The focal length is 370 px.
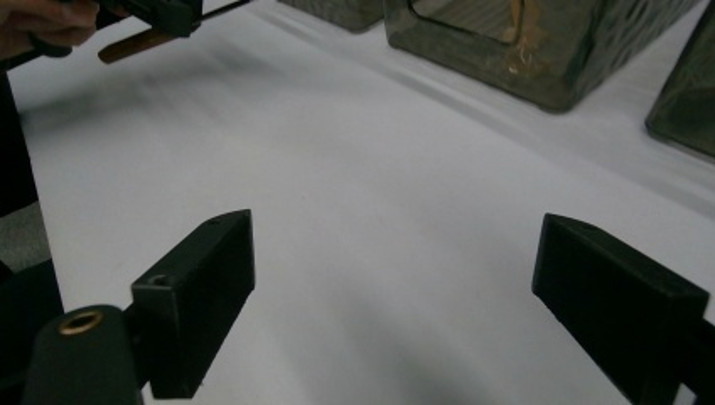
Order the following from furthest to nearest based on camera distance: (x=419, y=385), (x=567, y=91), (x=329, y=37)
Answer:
1. (x=329, y=37)
2. (x=567, y=91)
3. (x=419, y=385)

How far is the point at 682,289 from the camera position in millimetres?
63

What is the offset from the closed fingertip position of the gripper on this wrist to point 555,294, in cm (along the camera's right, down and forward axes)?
(4.1, 1.6, -2.2)

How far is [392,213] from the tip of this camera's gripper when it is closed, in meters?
0.074

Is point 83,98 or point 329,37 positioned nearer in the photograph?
point 329,37

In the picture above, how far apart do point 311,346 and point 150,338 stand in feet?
0.318

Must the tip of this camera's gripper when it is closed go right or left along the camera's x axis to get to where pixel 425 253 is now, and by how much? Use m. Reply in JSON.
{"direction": "right", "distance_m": 0.022}

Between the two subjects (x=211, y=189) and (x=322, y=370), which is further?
(x=211, y=189)

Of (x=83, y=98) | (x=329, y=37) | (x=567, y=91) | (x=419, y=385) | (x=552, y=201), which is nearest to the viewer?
(x=419, y=385)

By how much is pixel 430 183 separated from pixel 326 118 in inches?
3.60

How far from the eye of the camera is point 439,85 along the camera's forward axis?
243 mm

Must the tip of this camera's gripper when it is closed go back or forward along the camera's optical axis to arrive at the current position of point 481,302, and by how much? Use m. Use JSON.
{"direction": "forward", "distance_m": 0.036}

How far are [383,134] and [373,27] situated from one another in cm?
13.6

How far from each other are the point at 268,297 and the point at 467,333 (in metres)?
0.089

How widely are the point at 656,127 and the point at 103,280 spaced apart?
0.296 metres

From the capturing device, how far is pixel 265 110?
0.872 feet

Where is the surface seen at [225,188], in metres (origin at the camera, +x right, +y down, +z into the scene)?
(-0.080, -0.009, 0.223)

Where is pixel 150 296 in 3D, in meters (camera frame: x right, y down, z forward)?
(-0.035, 0.016, 0.062)

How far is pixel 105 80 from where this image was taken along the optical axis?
35.3cm

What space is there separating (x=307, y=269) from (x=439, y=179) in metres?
0.082

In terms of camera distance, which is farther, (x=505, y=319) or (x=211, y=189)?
(x=211, y=189)

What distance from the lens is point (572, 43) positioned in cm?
17.6

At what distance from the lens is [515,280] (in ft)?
0.497

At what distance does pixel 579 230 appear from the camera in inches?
3.34

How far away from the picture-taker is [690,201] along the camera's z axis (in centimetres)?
15.8

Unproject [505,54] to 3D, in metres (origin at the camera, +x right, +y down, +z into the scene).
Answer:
(0.084, -0.084, 0.207)

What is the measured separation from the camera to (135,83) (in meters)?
0.336
